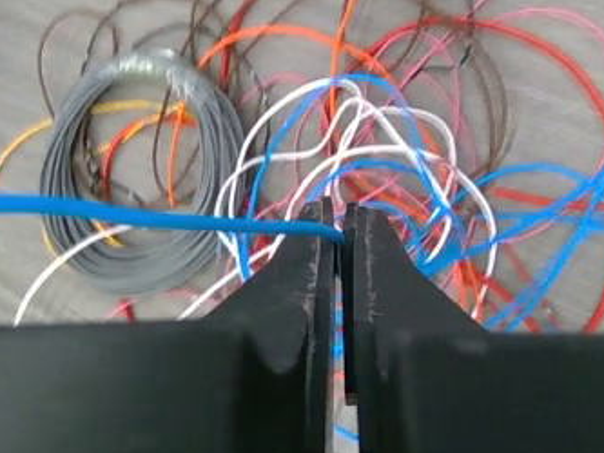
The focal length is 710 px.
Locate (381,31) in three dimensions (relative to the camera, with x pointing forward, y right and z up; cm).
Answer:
(32.1, 3.7, 9.1)

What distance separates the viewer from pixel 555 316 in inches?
11.10

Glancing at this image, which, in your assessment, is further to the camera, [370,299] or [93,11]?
[93,11]

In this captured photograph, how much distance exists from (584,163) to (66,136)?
25.5 cm

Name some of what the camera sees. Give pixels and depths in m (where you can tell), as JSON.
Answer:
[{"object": "grey coil", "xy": [133, 171], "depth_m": 0.369}, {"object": "blue cable", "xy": [49, 207]}]

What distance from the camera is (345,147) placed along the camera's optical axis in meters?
0.32

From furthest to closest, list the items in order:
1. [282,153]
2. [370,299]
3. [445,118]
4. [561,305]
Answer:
[282,153] → [445,118] → [561,305] → [370,299]

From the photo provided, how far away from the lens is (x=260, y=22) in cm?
34.8

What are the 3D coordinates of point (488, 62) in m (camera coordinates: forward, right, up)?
(0.300, 0.082, 0.072)

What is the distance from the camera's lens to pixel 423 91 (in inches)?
12.22

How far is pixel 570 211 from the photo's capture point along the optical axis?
0.28 meters

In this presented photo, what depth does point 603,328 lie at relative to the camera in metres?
0.27

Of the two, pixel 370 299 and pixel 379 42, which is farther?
pixel 379 42

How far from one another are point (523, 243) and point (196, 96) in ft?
0.53

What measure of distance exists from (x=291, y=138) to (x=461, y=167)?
0.272ft

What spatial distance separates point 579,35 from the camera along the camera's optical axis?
0.938ft

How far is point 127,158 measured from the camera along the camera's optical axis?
37.1 centimetres
